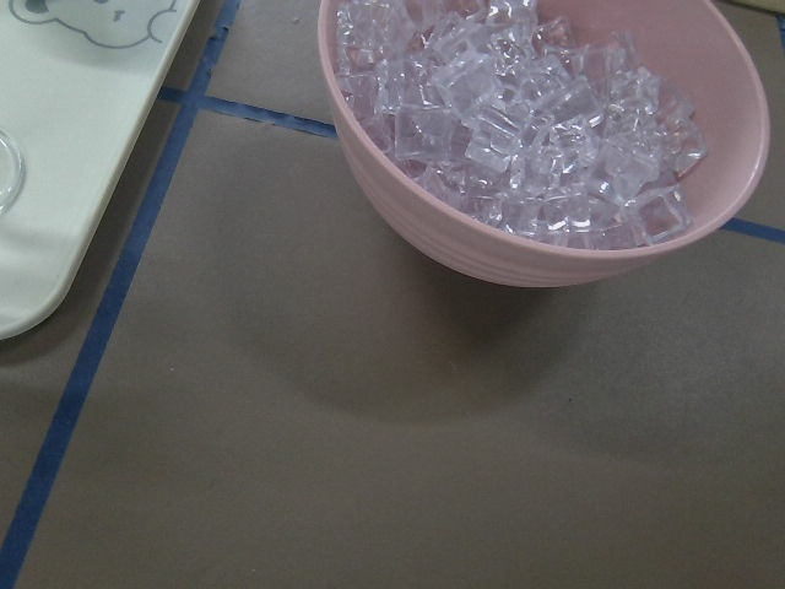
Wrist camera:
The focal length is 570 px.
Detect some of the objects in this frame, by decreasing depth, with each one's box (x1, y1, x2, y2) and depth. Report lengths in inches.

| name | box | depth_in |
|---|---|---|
| white tray | [0, 0, 199, 339] | 12.4 |
| pink bowl | [319, 0, 770, 287] | 11.5 |
| clear round glass | [0, 129, 25, 214] | 11.4 |

